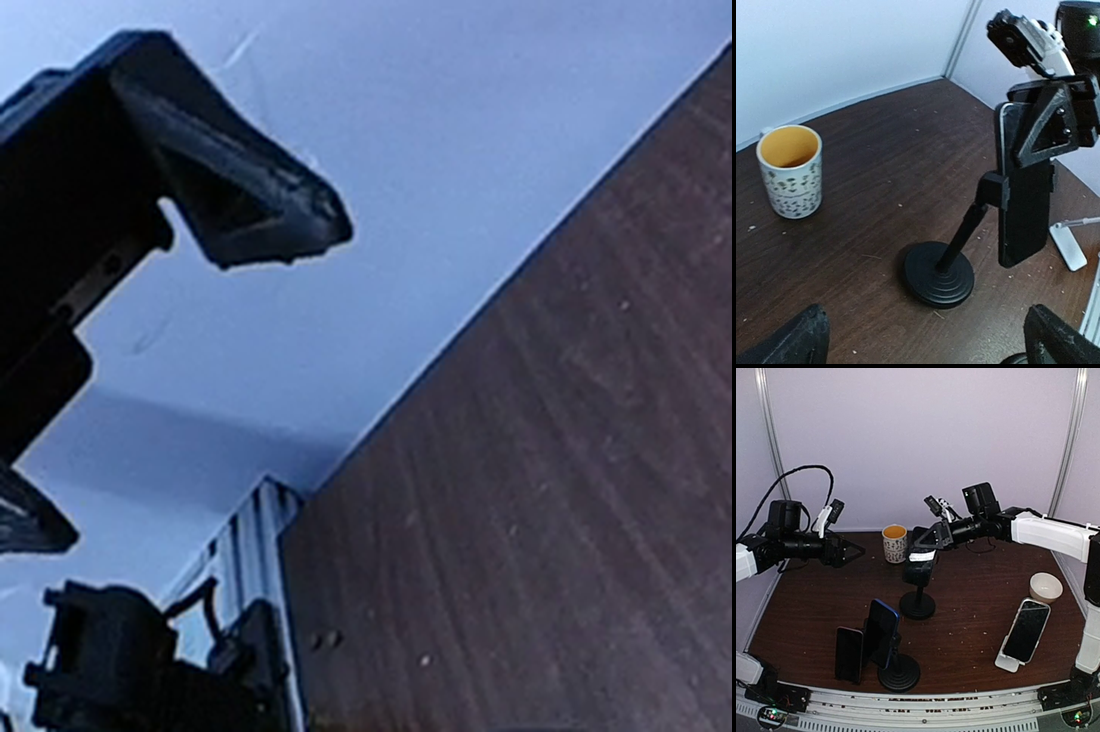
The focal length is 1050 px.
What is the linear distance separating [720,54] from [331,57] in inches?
9.26

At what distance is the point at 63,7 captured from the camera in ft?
1.919

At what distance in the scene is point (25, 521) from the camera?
19.9 centimetres

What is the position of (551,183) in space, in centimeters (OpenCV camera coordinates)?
(12.2, -12.3, 68.8)

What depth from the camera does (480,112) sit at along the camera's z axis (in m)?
0.657

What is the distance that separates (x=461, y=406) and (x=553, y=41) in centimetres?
23.8

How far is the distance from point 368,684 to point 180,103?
0.392 m

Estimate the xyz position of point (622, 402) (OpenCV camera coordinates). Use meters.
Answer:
(0.125, 0.018, 0.503)

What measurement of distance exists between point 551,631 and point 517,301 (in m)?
0.233

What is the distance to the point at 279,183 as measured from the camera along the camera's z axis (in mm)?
231

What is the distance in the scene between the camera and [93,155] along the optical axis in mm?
264

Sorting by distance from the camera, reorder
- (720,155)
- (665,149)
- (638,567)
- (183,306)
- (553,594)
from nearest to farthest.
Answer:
(638,567), (553,594), (720,155), (665,149), (183,306)

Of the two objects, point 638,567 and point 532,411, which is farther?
point 532,411

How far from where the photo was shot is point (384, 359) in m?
0.743

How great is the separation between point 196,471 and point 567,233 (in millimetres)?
326

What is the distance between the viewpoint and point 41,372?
0.264 meters

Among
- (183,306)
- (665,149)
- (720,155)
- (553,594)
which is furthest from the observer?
(183,306)

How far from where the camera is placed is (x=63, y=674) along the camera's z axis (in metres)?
0.521

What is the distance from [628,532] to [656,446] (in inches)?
1.69

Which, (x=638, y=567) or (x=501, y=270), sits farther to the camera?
(x=501, y=270)

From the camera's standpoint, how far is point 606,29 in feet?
2.086

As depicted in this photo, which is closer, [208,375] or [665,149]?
[665,149]

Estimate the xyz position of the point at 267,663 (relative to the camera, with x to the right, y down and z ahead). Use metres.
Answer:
(-0.064, 0.184, 0.638)
